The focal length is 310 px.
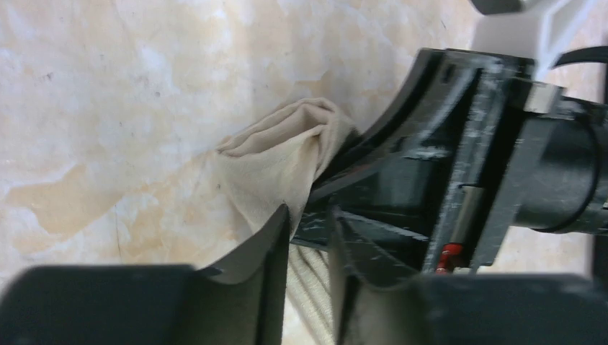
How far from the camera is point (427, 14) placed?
0.240 m

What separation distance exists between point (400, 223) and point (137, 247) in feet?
0.427

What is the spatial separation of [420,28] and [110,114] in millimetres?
219

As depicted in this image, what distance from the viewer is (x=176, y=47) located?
0.535 feet

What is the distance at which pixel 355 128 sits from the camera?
0.546 feet

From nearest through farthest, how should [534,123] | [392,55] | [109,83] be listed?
[534,123]
[109,83]
[392,55]

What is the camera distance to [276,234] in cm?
10.5

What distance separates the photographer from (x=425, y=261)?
0.138m

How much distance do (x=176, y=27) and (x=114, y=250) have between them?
117 mm

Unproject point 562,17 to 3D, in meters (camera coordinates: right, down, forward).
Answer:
(0.092, -0.055, 0.108)

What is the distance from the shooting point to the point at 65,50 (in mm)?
143

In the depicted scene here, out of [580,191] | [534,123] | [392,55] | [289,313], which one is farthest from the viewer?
[392,55]

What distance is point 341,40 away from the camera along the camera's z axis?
0.678ft

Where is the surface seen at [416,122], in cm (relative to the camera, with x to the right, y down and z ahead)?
(4.6, -2.0, 12.6)

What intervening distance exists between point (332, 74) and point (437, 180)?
10.5 centimetres

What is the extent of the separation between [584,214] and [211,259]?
0.585 ft

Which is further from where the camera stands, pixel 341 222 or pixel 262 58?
pixel 262 58

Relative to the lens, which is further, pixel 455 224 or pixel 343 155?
pixel 343 155

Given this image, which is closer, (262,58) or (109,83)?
(109,83)

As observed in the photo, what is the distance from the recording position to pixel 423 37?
23.9 cm

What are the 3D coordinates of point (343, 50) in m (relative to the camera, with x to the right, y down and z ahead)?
(0.027, -0.081, 0.207)

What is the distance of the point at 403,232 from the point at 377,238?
0.043 ft

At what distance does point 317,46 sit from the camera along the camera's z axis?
19.9cm
